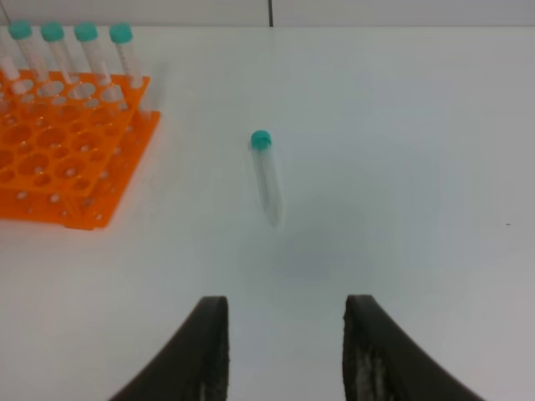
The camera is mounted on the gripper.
(1) From the camera's view, a person staring at the teal-green cap @ x=119, y=32 hears 'look at the test tube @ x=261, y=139'. Which way do they turn, left or right?
A: right
B: left
Solution: A: right
(2) In standard image coordinates, where y grows downward, which of the teal-green cap @ x=119, y=32 or the test tube has the smaller y value?
A: the teal-green cap
B: the test tube
Solution: A: the teal-green cap
(3) Taking rightward in the camera view as positive, is the sideways position of the teal-green cap @ x=119, y=32 minus that of the gripper positive or negative?
A: positive
B: negative
Solution: B: negative
